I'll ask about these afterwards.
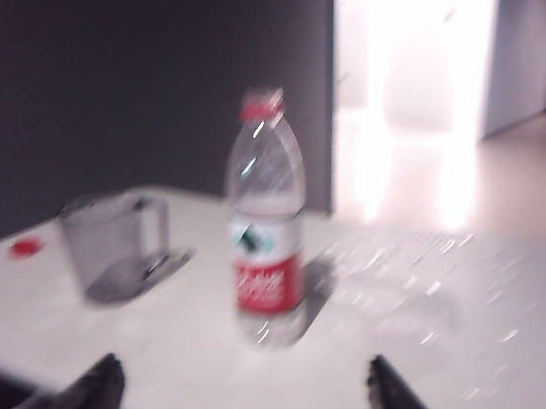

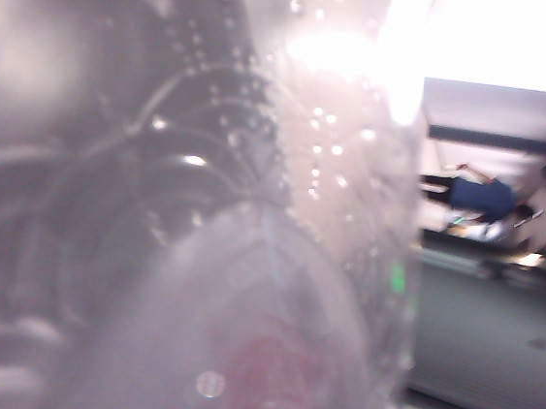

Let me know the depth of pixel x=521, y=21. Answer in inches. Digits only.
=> 166.0
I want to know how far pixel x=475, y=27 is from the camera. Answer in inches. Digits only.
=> 171.7
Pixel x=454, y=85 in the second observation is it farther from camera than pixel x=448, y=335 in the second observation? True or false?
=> true
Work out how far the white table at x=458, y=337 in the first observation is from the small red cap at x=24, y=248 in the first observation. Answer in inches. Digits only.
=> 21.2
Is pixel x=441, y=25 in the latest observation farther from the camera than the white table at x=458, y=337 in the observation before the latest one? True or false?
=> true
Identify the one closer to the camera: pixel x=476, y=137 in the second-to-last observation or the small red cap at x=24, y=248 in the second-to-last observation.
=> small red cap at x=24, y=248 in the second-to-last observation
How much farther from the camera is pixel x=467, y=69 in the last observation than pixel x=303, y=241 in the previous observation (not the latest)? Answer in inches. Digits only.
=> 147.4
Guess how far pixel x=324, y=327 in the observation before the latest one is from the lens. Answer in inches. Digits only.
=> 16.9
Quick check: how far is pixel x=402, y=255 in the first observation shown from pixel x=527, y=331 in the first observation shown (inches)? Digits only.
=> 7.2
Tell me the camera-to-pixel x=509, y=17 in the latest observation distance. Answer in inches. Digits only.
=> 167.5
